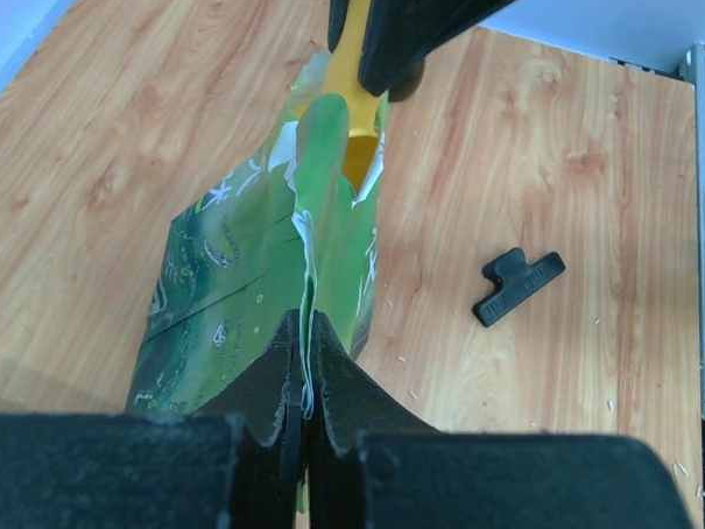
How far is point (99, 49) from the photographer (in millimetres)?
522

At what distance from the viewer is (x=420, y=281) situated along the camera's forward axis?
455 millimetres

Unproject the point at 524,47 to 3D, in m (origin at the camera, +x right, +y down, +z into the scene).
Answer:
(0.200, -0.255, 0.606)

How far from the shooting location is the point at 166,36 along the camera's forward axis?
21.32 inches

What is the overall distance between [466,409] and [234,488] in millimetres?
404

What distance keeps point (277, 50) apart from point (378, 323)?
329 millimetres

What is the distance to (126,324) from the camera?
40.1cm

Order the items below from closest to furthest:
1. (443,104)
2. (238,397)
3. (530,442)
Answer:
(530,442)
(238,397)
(443,104)

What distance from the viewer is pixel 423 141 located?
52.4 cm

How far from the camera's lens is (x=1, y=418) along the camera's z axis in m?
0.03

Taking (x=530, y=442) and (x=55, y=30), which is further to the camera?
(x=55, y=30)

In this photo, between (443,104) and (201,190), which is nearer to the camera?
(201,190)

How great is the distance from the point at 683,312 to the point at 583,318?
0.10 metres

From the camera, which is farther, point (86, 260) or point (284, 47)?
point (284, 47)

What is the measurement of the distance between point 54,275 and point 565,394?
441 mm

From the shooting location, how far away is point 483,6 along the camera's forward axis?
193 mm

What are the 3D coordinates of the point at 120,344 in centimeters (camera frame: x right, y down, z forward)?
(-18.9, 6.5, 39.4)

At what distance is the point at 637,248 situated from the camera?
0.50m

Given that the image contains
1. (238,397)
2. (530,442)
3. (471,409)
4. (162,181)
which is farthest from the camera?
(162,181)

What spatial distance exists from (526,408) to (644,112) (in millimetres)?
376

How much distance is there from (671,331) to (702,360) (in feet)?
0.11

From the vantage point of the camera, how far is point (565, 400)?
42.7 centimetres

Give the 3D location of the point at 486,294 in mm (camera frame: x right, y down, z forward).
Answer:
(117, 26, 459)
